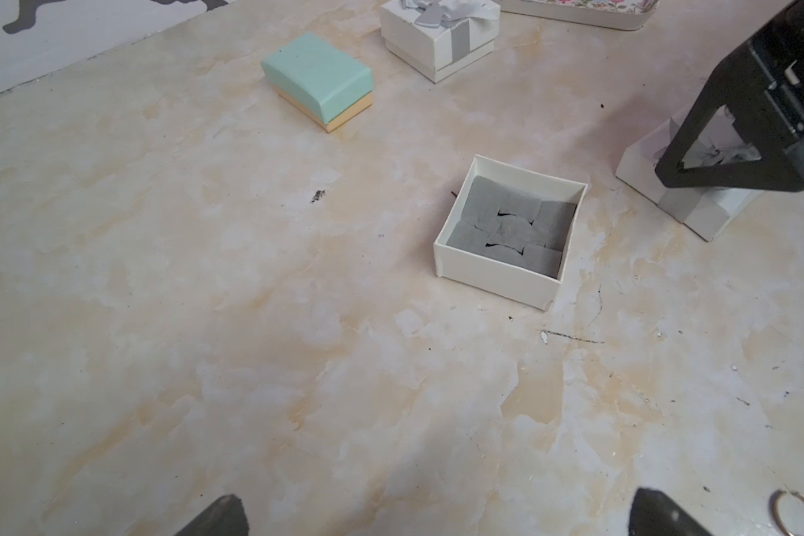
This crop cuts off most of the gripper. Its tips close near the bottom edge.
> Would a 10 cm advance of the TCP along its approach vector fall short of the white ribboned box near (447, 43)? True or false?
True
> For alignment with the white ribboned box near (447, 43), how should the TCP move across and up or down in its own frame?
Right by 1.1 cm, then up by 10.9 cm
